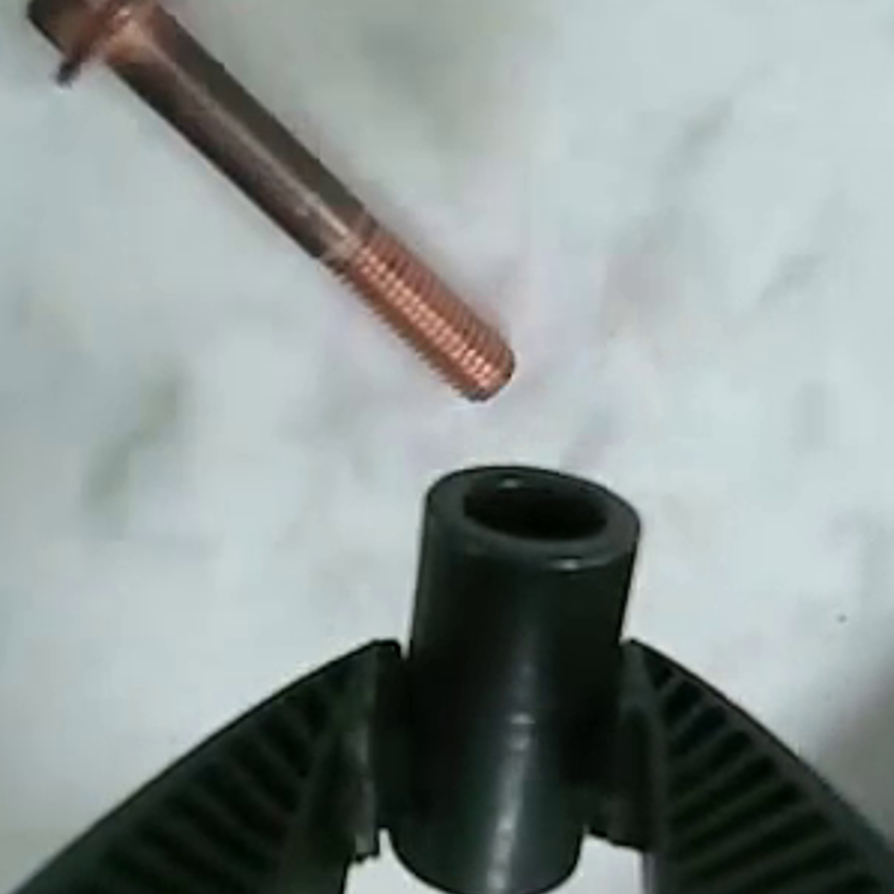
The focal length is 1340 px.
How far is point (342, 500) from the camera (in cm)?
20.2
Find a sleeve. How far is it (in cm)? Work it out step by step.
Pixel: (524, 578)
Opposite edges: (408, 671), (613, 697)
Apparent size = √((613 − 408)² + (697 − 671)²) = 207 px
Real size ≈ 1.9 cm
Distance = focal length × real size / apparent size = 1340 × 1.9 / 207 = 12.3 cm
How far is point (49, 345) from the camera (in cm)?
19.3
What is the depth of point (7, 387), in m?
0.196
